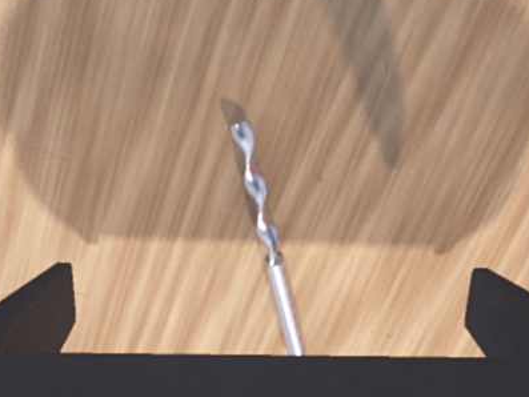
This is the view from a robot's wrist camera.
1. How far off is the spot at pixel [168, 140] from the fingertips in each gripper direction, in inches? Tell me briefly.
1.2 inches left, 1.4 inches up and 1.2 inches forward, gripper frame.
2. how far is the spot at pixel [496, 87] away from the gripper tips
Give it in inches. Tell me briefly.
Looks like 3.6 inches.
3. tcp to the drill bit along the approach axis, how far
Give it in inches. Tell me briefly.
The drill bit: 1.0 inches.
